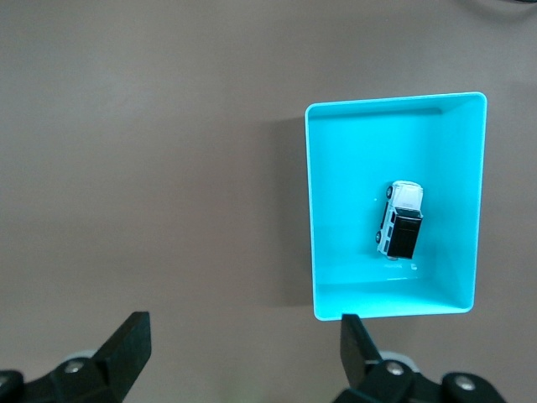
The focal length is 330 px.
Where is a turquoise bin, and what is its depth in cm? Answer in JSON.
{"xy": [367, 144], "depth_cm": 54.2}
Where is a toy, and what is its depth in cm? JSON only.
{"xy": [396, 238], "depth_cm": 52.5}
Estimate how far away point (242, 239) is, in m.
0.579
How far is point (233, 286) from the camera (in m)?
0.598
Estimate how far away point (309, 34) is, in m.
0.508
